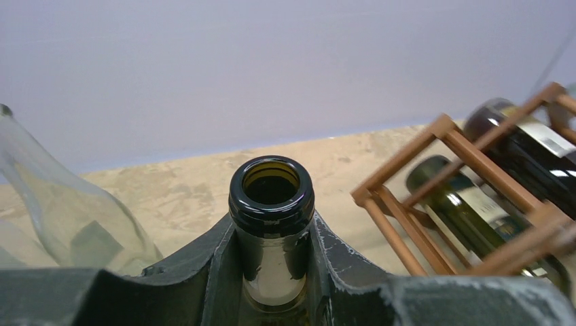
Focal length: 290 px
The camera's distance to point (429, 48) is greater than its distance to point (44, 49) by 0.118 m.
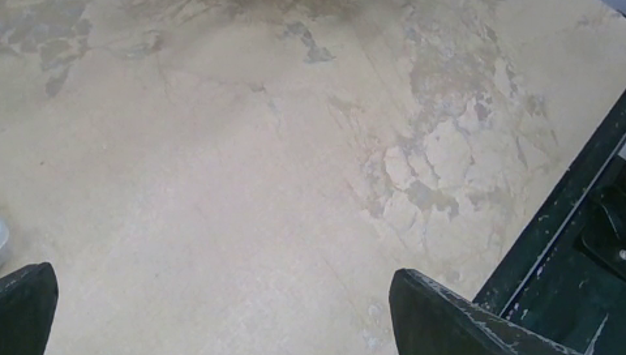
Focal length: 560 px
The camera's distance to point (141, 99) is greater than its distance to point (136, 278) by 0.078 m.
